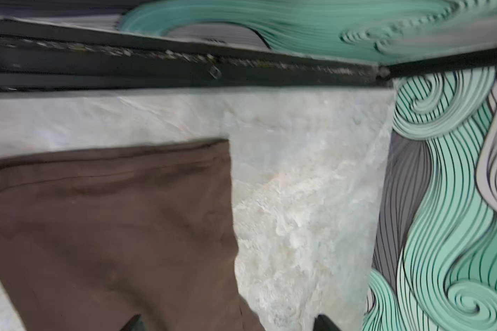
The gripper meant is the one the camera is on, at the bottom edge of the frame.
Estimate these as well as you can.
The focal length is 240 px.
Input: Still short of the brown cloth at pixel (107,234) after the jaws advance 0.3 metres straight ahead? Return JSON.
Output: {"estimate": false}
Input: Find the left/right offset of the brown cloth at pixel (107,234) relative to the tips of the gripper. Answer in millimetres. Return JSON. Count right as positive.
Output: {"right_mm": -113}
